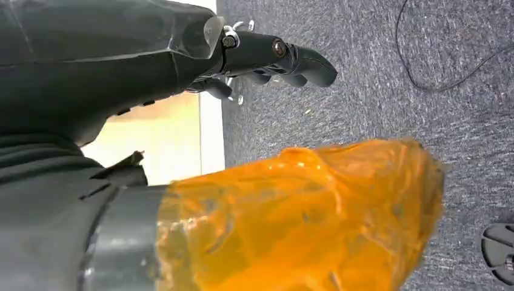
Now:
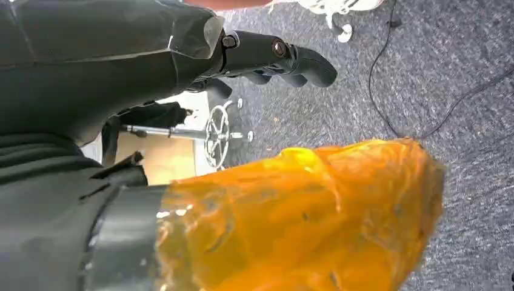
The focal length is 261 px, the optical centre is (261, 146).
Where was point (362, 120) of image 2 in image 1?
[380, 62]
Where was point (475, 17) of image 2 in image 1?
out of view
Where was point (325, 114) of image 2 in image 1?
[341, 51]
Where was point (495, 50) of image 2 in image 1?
out of view
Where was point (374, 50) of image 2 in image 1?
out of view
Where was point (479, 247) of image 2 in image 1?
[462, 203]
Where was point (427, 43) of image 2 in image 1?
out of view
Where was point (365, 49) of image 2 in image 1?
out of view
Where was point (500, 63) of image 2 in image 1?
out of view
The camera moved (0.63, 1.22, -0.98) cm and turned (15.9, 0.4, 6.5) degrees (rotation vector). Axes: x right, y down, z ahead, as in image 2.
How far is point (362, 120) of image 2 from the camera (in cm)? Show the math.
Match in image 1: (380, 62)
Lens distortion: small
With the camera's turn undone = (380, 62) rotated by (-15.9, -0.4, -6.5) degrees = (366, 125)
Parallax in y = 125 - 120 = 5 px, too small to triangulate
Estimated depth ~ 64.1 cm
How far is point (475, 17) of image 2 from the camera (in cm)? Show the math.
Match in image 1: out of view, so can't triangulate
Estimated depth ~ 45.2 cm
